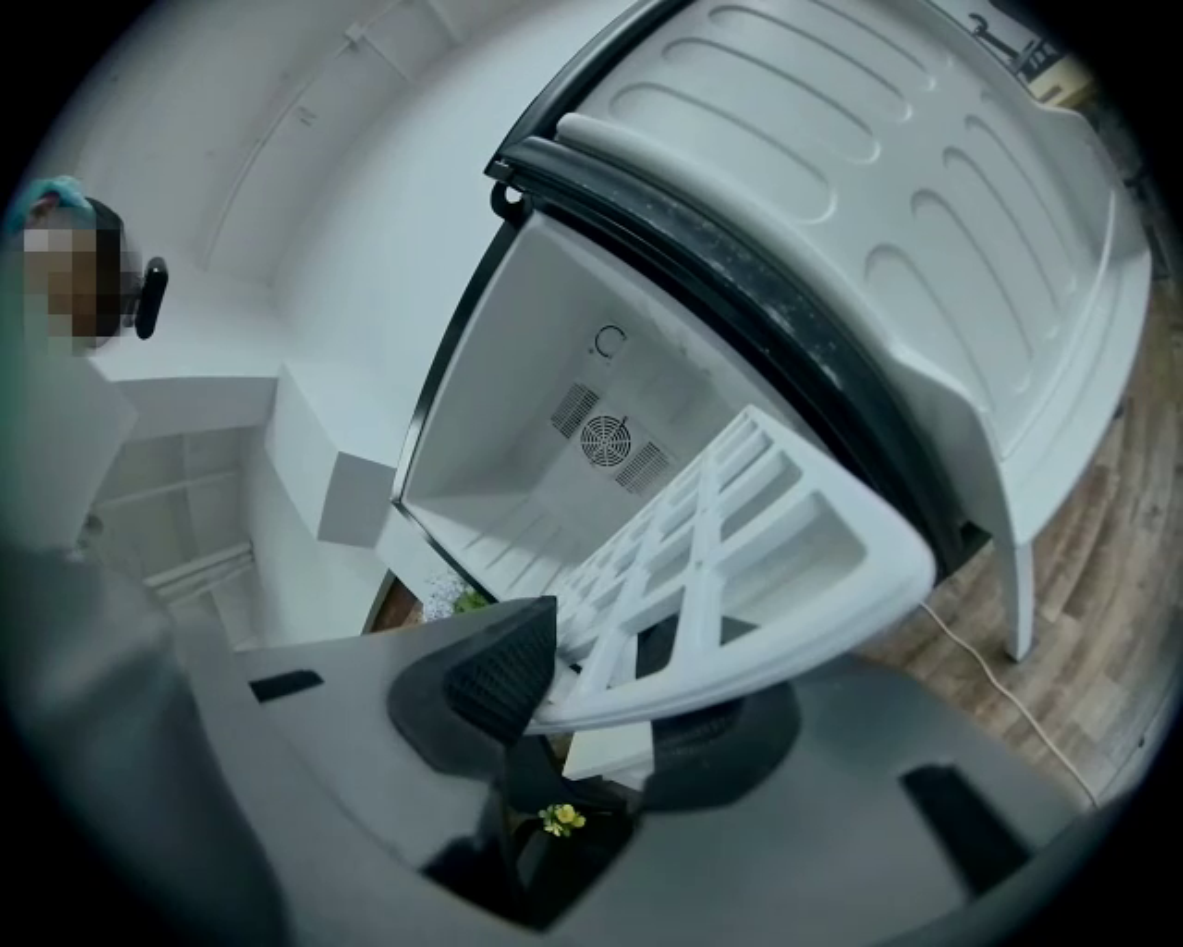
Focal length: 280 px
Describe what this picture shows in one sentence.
In a fisheye view, a gripper holds a white slotted rack in front of an open, empty compartment with vents inside, while a person with a blurred face stands at the left.
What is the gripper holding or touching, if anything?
The gripper is holding a white plastic rack with rectangular openings.
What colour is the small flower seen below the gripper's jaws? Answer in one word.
Yellow
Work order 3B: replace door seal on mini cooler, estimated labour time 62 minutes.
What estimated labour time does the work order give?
The work order gives an estimated labour time of 62 minutes.
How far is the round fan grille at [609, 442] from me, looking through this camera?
0.427 m.
